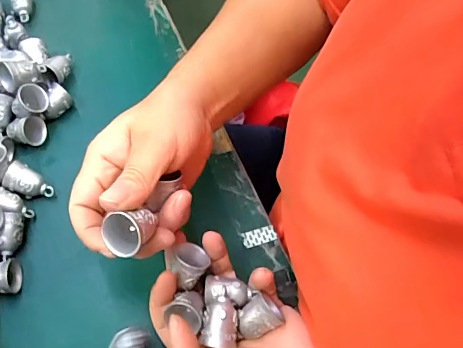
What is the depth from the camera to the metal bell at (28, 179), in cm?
34.2
